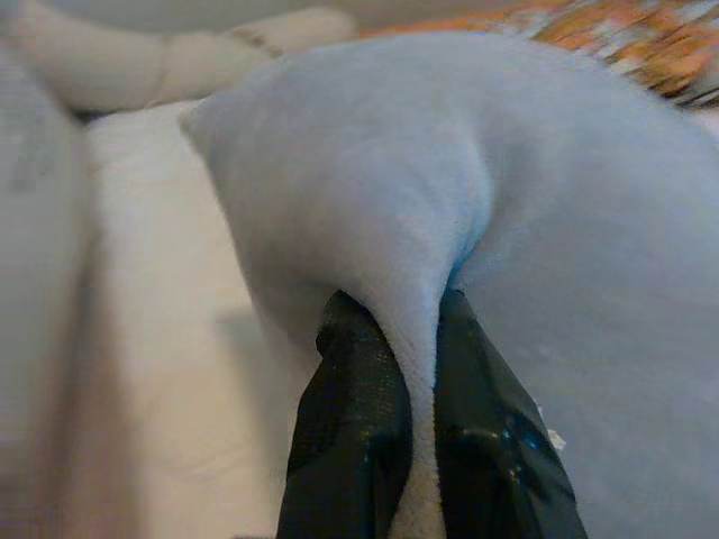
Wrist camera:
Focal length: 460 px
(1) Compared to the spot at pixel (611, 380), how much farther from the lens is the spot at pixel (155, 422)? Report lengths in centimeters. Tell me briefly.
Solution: Around 30.1 cm, I think.
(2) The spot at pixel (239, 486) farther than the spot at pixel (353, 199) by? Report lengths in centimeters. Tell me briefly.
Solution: Roughly 25.2 cm farther from the camera.
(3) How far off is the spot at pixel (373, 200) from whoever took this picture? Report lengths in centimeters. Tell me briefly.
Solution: 8.3 cm from the camera.
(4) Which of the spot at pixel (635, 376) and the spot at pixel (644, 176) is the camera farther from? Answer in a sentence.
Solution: The spot at pixel (644, 176) is the farther one.
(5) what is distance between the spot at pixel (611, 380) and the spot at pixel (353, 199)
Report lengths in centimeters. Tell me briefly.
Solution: Straight line: 6.1 cm.
